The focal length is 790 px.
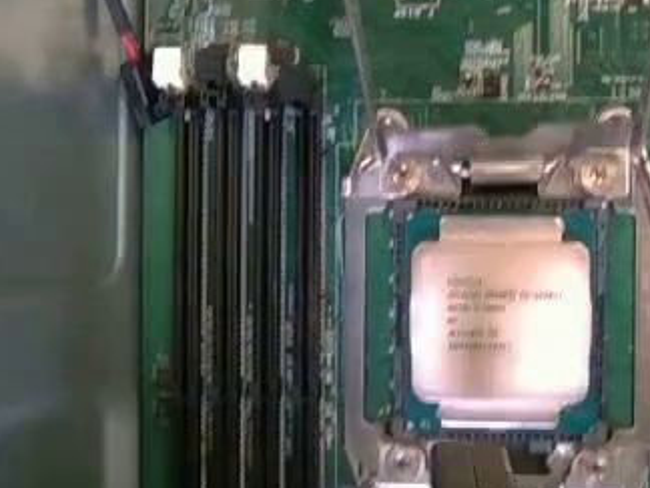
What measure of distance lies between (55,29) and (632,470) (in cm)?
16.5

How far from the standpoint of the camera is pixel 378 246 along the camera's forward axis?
0.645ft

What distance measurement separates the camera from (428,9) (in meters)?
0.195

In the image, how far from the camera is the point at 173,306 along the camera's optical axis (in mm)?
207

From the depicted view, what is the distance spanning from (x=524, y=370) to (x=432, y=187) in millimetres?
49

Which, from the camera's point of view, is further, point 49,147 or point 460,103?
point 460,103

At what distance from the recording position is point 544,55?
7.47 inches

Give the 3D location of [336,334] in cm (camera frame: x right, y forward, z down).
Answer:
(0.3, 19.9, 2.3)

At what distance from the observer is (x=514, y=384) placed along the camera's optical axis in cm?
18.3

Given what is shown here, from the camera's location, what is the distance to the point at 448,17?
0.638 feet

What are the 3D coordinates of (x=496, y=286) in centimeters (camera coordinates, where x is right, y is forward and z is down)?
(4.1, 18.4, 1.0)

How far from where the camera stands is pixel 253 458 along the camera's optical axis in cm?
20.1

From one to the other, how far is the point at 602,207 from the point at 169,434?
122 mm

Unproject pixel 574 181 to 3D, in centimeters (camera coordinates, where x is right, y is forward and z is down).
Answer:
(5.9, 18.2, -1.5)

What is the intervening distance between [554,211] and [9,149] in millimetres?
118

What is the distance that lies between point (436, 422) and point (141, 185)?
95 millimetres

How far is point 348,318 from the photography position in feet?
0.647

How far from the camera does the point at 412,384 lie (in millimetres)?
188

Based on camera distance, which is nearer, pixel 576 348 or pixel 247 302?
pixel 576 348

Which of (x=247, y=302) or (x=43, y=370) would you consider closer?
(x=43, y=370)

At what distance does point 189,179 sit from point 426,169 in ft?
0.195
